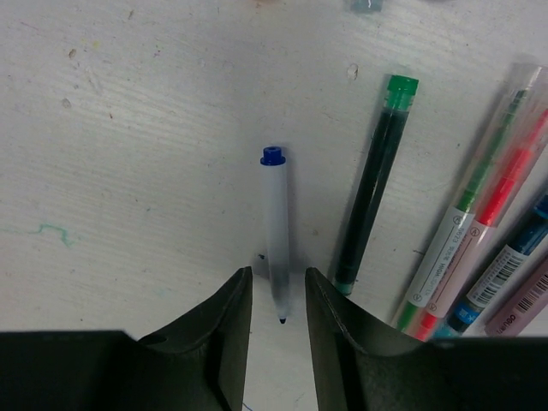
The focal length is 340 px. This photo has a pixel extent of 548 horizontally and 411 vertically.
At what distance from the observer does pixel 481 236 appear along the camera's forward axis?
0.131m

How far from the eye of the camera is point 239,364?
0.106 metres

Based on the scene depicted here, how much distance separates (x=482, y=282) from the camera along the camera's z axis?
14.4 centimetres

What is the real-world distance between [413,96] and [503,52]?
32mm

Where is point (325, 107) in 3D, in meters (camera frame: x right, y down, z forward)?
(0.016, -0.037, 0.122)

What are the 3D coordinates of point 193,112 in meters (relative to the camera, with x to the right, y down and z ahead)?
(-0.033, -0.037, 0.126)

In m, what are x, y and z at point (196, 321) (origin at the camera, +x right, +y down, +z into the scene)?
(-0.021, 0.028, 0.085)

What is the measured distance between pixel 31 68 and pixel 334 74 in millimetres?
111

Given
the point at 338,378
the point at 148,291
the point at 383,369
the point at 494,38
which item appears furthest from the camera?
the point at 148,291

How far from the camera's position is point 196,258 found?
15.6 centimetres

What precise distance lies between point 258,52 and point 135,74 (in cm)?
4.6

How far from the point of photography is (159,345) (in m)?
0.066

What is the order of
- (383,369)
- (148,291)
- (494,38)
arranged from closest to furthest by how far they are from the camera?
(383,369) < (494,38) < (148,291)

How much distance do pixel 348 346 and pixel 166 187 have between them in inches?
4.04

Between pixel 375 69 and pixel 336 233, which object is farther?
pixel 336 233

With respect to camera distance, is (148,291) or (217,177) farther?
(148,291)

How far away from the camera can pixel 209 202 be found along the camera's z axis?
0.142 m

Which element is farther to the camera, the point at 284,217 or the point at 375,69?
the point at 284,217

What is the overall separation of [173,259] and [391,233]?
99 mm

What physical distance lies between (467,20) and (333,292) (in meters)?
0.097

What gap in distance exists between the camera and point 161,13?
112 mm

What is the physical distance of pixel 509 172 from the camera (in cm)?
12.1

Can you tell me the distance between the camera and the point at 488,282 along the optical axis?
14.2 centimetres
